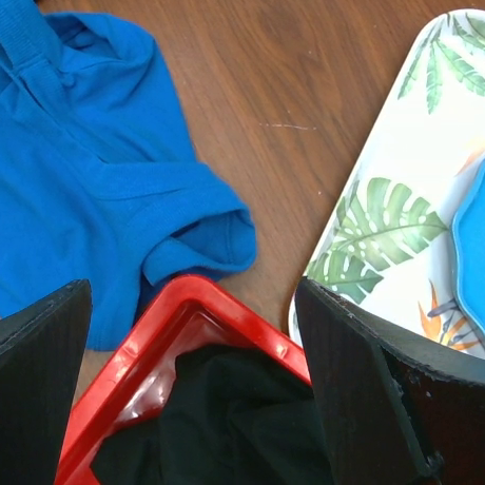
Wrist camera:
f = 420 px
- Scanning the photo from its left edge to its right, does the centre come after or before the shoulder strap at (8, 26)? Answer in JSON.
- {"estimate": "after"}
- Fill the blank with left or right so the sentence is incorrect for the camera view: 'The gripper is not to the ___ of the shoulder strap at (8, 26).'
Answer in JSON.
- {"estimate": "right"}
